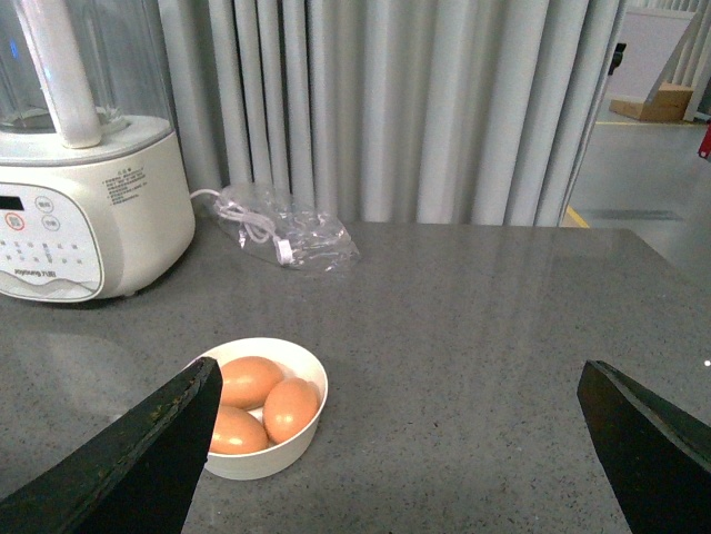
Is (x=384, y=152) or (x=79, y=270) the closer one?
(x=79, y=270)

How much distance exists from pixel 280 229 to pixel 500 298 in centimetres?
31.2

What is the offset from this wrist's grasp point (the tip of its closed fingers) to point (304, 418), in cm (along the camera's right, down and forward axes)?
(-4.5, 8.4, 22.0)

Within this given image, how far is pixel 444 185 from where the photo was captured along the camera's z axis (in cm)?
68.6

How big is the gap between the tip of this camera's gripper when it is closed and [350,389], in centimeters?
30.7

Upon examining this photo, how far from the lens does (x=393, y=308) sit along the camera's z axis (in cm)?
50.7

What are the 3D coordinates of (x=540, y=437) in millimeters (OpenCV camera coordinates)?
(149, 133, 354)

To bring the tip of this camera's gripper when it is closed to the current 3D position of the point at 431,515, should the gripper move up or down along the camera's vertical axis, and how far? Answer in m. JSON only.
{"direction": "down", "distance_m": 0.142}

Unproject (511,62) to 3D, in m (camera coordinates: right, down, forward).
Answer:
(0.210, -0.283, 0.593)

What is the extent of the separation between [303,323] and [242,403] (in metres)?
0.143

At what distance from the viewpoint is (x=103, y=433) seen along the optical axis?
7.3cm

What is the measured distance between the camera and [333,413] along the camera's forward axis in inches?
14.67

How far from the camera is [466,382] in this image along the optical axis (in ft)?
1.336

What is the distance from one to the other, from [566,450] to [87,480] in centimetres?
36.4

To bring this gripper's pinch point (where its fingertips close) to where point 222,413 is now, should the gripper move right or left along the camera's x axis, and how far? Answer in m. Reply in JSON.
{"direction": "left", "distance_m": 0.104}

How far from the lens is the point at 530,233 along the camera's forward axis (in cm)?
69.2

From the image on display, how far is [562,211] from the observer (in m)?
0.722

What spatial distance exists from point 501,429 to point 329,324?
0.203 meters

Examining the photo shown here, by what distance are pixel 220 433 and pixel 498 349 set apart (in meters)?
0.280

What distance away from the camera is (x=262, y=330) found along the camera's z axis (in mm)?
468

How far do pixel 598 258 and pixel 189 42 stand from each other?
0.631 m

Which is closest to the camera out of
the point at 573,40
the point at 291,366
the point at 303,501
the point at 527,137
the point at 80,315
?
the point at 303,501

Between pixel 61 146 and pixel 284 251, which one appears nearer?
pixel 61 146

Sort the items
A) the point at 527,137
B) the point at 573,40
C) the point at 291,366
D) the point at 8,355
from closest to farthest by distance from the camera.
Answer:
the point at 291,366 → the point at 8,355 → the point at 573,40 → the point at 527,137

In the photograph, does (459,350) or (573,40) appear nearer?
(459,350)

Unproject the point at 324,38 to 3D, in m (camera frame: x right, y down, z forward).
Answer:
(-0.040, -0.301, 0.566)

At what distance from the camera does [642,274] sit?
58.9 cm
